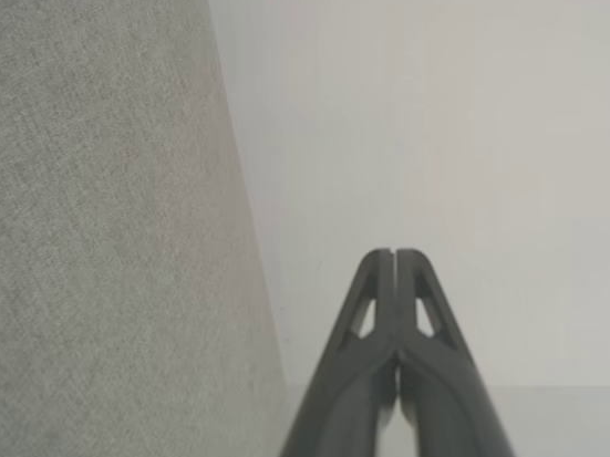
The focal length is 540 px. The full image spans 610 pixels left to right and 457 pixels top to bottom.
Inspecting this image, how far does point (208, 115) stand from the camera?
38.4cm

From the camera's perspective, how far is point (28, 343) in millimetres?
221

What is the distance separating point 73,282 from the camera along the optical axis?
0.801 feet

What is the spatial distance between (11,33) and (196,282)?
19.4 centimetres

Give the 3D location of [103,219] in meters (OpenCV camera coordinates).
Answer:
(-0.088, -0.005, 0.262)

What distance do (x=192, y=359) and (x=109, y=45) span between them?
0.635 feet

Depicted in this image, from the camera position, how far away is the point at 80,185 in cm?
24.5

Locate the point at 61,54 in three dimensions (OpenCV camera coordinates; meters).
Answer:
(-0.097, -0.070, 0.230)

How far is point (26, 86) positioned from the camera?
212 millimetres

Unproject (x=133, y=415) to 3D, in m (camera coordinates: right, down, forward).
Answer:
(-0.083, 0.091, 0.295)

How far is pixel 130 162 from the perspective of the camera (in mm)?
283

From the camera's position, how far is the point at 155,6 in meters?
0.309

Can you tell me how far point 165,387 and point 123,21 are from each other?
0.196m

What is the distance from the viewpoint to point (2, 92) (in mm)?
202

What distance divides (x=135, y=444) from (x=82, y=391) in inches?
2.31

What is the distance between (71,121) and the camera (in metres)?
0.238

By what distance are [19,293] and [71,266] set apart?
0.029 m

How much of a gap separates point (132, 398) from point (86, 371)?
44 mm
